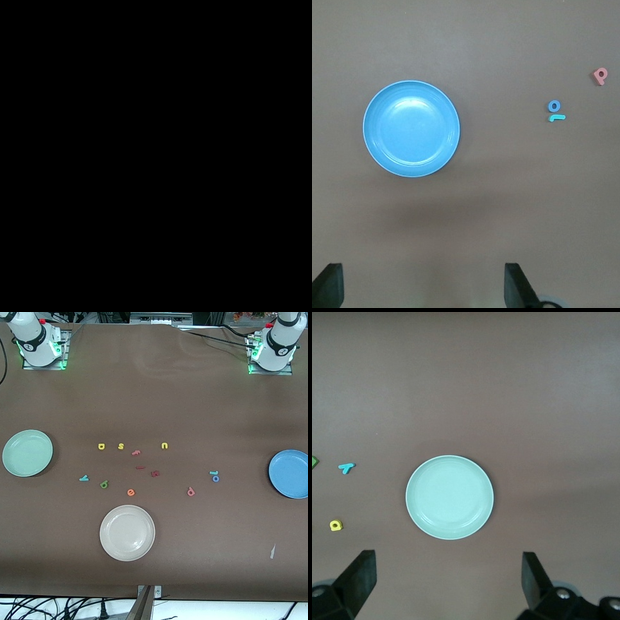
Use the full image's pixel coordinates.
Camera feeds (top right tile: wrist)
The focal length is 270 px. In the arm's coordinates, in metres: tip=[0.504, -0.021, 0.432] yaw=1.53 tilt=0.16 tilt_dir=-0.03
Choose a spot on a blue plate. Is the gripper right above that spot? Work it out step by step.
Blue plate: at (411, 129)
Spot straight below the gripper: (436, 144)
Gap right in the picture ≈ -0.051 m
Gap up in the picture ≈ 0.032 m
Picture right, in the arm's axes = (cos(yaw), sin(yaw)) = (cos(1.53), sin(1.53)) = (0.041, 0.999)
Picture up, in the arm's axes = (-sin(yaw), cos(yaw)) = (-0.999, 0.041)
Move = gap right · picture right + gap up · picture up = -0.051 · (0.041, 0.999) + 0.032 · (-0.999, 0.041) = (-0.034, -0.050) m
Target = tip + move = (0.504, -0.021) + (-0.034, -0.050) = (0.470, -0.071) m
Length of the move = √((-0.034)² + (-0.050)²) = 0.060 m
Lined up (within 0.02 m)? 0.060 ≥ 0.02, so no
